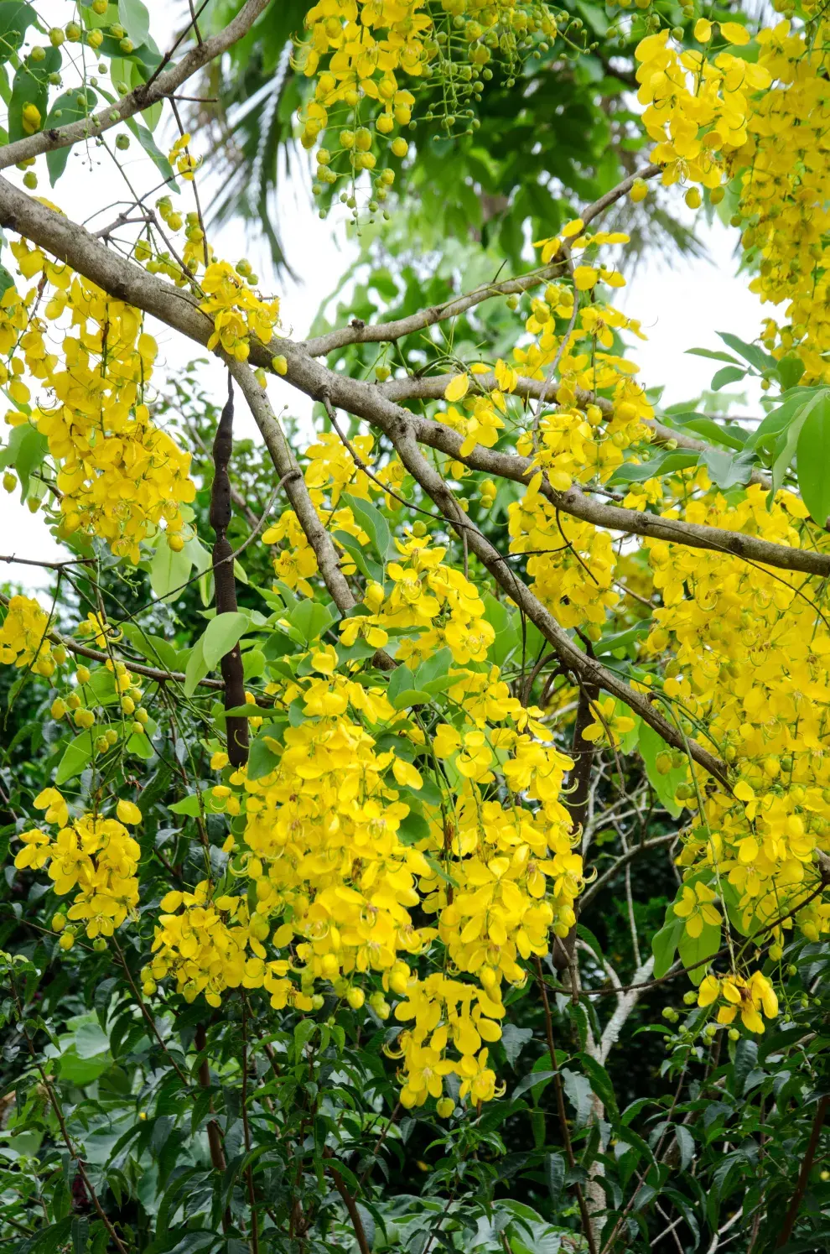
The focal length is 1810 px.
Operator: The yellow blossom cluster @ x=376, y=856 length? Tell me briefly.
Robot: Looks like 0.45 meters.
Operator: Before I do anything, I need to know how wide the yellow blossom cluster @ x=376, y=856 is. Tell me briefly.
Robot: 0.31 meters, roughly.
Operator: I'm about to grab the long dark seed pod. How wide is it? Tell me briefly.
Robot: Looks like 0.02 meters.
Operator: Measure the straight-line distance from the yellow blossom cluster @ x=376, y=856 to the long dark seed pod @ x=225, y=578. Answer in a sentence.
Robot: I get 0.50 meters.
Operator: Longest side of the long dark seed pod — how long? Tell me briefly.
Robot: Approximately 0.39 meters.
